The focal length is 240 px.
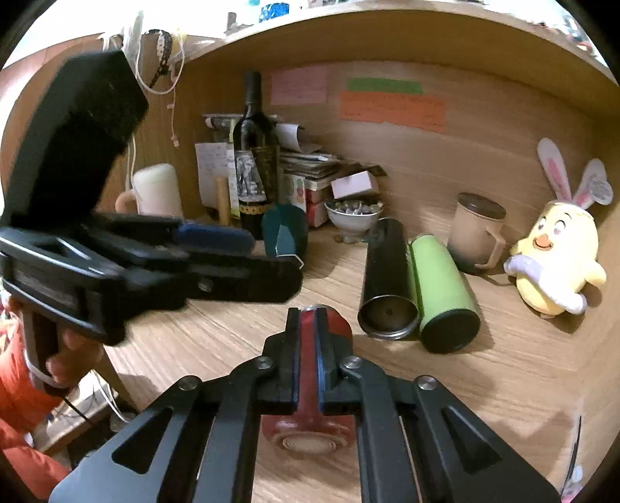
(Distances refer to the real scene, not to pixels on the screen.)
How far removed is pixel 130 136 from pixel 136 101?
1.06 inches

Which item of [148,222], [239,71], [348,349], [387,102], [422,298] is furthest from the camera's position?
[239,71]

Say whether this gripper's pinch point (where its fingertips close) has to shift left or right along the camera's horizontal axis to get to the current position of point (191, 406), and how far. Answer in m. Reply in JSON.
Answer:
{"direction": "left", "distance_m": 0.034}

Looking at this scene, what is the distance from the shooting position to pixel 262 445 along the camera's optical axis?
0.144m

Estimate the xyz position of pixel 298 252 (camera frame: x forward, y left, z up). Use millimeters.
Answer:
(325, 8, 6)

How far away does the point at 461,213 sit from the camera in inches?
12.44

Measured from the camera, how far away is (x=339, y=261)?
374 millimetres

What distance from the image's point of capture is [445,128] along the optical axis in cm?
32.4

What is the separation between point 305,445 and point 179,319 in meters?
0.222

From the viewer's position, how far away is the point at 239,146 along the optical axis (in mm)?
351

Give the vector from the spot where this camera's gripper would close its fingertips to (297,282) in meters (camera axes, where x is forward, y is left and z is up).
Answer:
(-0.034, 0.004, 0.026)

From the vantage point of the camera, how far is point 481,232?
0.950 feet

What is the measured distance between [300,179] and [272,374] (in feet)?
1.237

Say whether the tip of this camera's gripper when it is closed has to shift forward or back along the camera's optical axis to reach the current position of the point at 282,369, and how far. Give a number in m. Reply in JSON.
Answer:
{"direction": "back", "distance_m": 0.050}

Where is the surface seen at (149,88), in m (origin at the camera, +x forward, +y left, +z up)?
(0.290, 0.289, 0.315)

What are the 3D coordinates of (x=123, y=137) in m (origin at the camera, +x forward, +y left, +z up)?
(0.106, 0.117, 0.077)

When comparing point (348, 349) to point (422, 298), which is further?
point (422, 298)

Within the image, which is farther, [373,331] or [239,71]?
[239,71]

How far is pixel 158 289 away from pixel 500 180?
483 mm

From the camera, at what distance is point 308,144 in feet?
1.487

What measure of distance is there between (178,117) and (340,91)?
1.095ft

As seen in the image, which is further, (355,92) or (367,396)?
(355,92)

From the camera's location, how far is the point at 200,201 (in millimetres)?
513

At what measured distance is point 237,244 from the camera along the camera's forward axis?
16.1 centimetres

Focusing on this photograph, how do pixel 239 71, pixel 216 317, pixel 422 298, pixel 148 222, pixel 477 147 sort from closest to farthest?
pixel 148 222
pixel 422 298
pixel 216 317
pixel 477 147
pixel 239 71

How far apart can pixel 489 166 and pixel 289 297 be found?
0.432m

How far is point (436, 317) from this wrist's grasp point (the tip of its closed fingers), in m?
0.143
